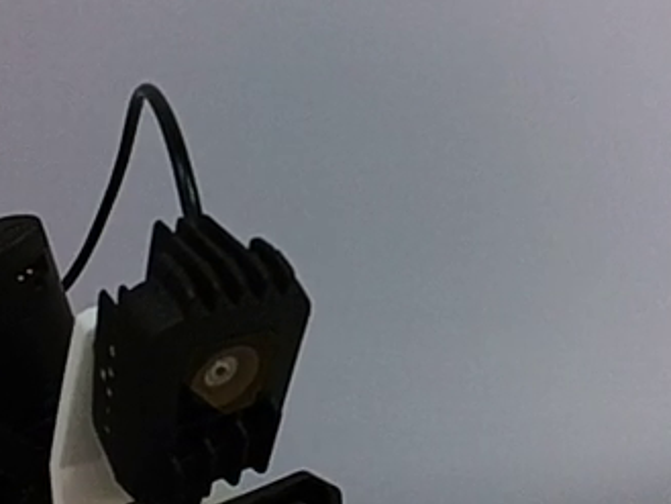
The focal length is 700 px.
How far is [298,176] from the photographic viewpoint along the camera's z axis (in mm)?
478

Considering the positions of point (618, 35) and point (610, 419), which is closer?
point (618, 35)

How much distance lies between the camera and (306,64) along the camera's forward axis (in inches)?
17.60

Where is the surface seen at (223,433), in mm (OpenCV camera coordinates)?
(-23, 36, 136)

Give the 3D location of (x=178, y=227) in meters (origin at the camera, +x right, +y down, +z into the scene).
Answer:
(-0.029, -0.004, 0.129)

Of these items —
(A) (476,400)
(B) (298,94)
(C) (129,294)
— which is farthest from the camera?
(A) (476,400)

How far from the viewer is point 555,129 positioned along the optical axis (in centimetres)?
48.7

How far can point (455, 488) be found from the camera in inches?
24.34

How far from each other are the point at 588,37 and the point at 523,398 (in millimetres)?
311

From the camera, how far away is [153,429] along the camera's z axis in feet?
0.398

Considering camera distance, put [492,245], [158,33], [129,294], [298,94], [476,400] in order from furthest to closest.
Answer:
[476,400]
[492,245]
[298,94]
[158,33]
[129,294]

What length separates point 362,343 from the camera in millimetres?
540

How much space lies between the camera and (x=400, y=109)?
1.533 feet

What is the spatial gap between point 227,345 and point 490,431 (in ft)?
1.696

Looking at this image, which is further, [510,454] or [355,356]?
[510,454]

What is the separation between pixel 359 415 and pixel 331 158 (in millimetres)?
221

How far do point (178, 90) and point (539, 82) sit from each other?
0.824 ft

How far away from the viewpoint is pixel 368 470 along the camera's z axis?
594mm

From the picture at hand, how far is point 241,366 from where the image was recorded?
12.8 cm

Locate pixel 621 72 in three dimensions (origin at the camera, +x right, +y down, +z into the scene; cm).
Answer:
(21.0, -13.4, 47.4)

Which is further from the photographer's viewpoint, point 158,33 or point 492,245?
point 492,245

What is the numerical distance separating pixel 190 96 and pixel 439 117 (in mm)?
171

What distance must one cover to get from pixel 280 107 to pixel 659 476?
54.8cm
